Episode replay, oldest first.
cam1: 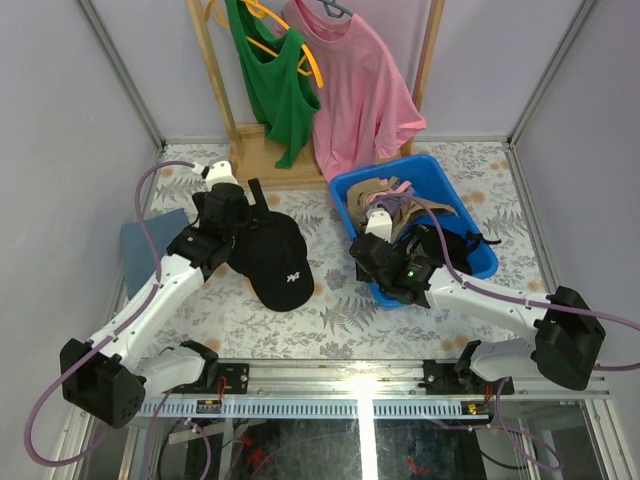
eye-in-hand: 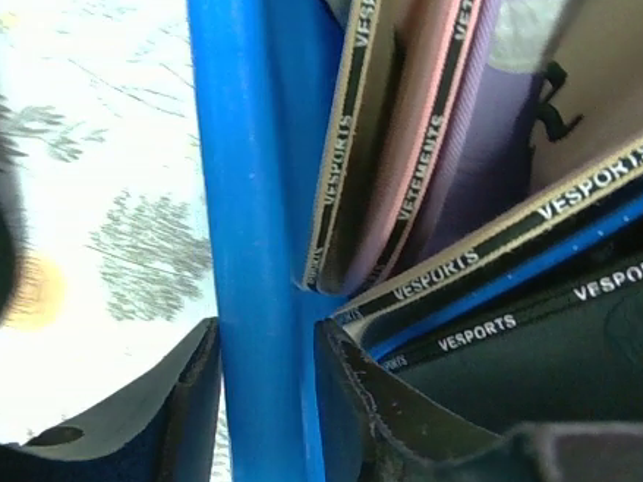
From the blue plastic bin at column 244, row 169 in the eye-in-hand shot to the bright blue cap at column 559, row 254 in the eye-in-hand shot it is 72 mm.
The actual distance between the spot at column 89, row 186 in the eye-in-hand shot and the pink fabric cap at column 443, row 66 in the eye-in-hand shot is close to 192 mm.
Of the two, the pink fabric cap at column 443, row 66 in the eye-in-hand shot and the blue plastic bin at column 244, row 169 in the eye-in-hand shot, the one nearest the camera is the pink fabric cap.
